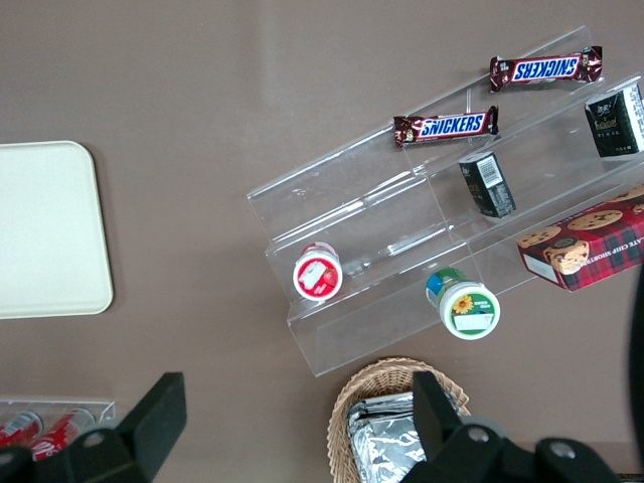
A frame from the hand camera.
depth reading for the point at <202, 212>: 57.9 cm
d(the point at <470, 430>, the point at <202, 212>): 53.2 cm
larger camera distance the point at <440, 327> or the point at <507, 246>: the point at <440, 327>
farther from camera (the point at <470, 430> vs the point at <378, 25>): the point at <378, 25>
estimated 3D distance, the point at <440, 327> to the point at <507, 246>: 17.7 cm
